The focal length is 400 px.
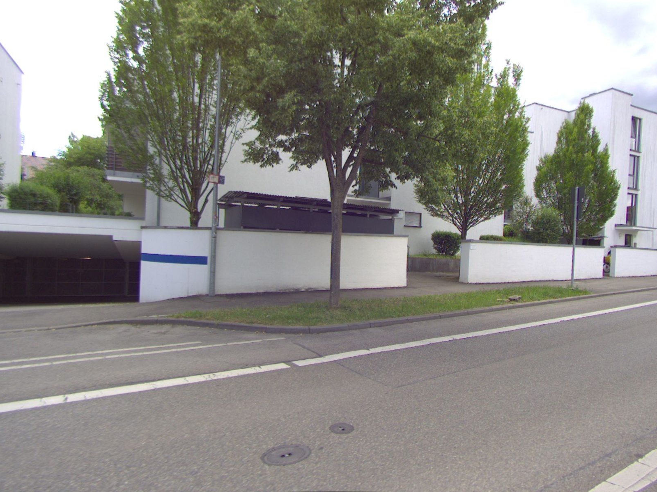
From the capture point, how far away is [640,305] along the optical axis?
35.7 feet

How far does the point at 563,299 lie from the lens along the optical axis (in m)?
12.0

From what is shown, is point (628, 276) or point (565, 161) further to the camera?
point (565, 161)

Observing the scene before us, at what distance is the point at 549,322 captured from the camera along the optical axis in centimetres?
833

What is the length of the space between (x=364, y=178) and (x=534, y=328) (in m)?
5.40

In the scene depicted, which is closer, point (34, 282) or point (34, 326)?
point (34, 326)

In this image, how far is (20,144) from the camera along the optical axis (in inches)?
1062

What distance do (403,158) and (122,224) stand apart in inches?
396

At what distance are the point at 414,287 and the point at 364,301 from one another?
3.70 meters

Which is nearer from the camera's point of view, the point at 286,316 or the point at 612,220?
the point at 286,316

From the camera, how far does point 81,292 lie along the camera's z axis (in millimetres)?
24113

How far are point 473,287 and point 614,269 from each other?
14.9 metres

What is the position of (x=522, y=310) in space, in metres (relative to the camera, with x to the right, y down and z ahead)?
(4.76, 1.51, 9.78)

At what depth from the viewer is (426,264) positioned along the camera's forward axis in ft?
63.6

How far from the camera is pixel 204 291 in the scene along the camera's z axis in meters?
10.2

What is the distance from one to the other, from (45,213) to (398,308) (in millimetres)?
11755

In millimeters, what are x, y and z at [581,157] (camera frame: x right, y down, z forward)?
(14879, -5010, 23471)

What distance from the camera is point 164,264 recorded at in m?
10.2

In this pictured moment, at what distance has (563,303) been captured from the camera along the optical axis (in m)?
11.1

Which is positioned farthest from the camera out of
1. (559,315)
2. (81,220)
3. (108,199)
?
(108,199)

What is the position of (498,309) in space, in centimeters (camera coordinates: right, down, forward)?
(415, 149, 978)

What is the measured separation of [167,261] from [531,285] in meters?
11.6

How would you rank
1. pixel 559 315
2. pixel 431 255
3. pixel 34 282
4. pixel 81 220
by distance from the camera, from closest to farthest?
pixel 559 315
pixel 81 220
pixel 431 255
pixel 34 282
